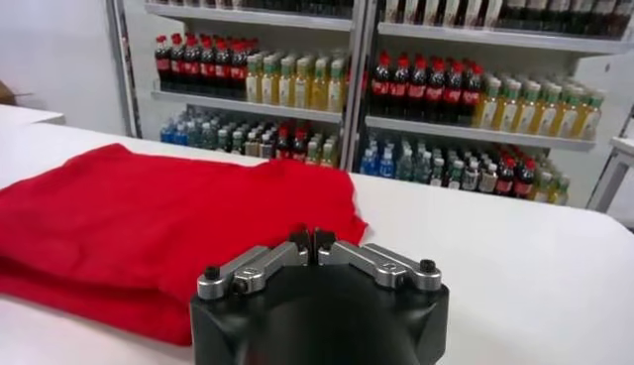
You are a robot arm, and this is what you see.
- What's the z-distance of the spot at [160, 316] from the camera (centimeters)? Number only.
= 30.0
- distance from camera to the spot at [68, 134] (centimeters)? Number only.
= 69.6
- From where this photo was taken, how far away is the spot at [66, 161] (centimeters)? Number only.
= 57.3
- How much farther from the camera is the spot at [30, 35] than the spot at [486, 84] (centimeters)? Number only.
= 86.1
